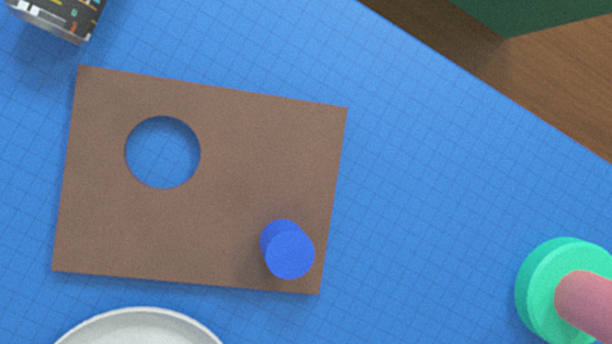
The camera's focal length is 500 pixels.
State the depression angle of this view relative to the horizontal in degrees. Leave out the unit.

77

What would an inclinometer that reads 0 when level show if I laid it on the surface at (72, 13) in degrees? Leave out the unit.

41

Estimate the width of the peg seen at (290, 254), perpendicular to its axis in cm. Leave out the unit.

3

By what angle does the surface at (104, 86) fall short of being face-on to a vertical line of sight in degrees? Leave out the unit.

0

